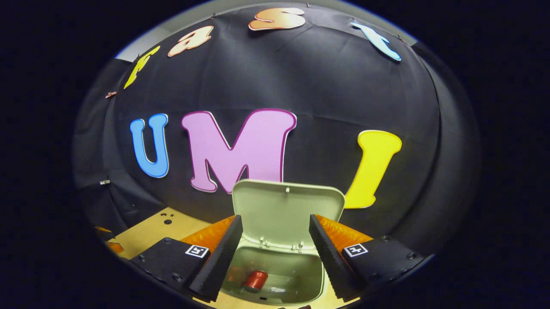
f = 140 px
1. How far is pixel 292,130 to the lid at 287,210?
1. 20.6 centimeters 2. 9.6 centimeters 3. 2.1 centimeters 4. 4.4 centimeters
1. 20.6 centimeters
2. Please identify which of pixel 305,170 and pixel 288,208 is nearest the camera.
1. pixel 288,208 2. pixel 305,170
1. pixel 288,208
3. Distance of the lid at 287,210 from the lens?
1. 12.5 centimeters 2. 21.0 centimeters
2. 21.0 centimeters
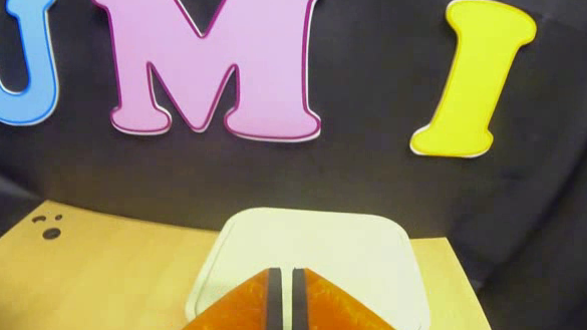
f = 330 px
4. How far is the wooden tabletop at 74,296 to pixel 126,83?
1. 48.1 centimeters 2. 27.4 centimeters
1. 48.1 centimeters
5. Please identify which of pixel 21,151 and pixel 126,83 is nearest the camera.
1. pixel 21,151 2. pixel 126,83
2. pixel 126,83
6. Distance of the wooden tabletop at 74,296 from the lens?
1. 186.0 centimeters 2. 47.7 centimeters 3. 94.2 centimeters 4. 24.2 centimeters
2. 47.7 centimeters
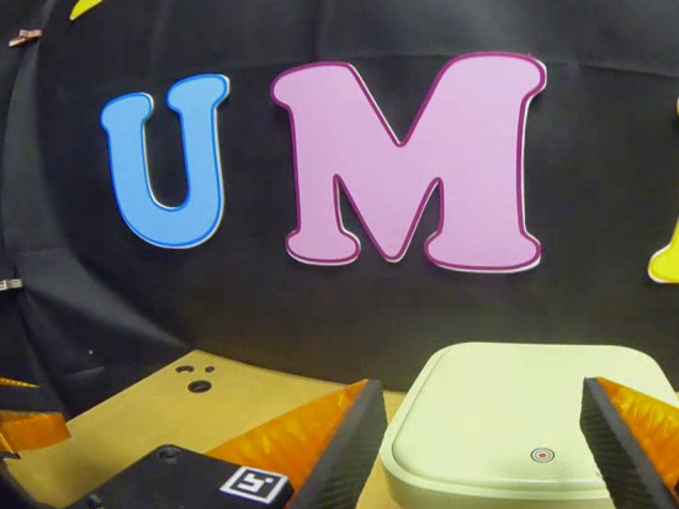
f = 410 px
7. How far is the bin at 509,505 to the small round red-centred button at 542,456?
1. 6.3 centimeters 2. 4.0 centimeters 3. 10.0 centimeters 4. 15.8 centimeters
2. 4.0 centimeters
8. Please identify which of the bin at 509,505 and pixel 537,174 is nearest the camera.
1. the bin at 509,505 2. pixel 537,174
1. the bin at 509,505
9. Distance of the small round red-centred button at 542,456 from the lens?
1. 17.8 centimeters 2. 8.7 centimeters
1. 17.8 centimeters
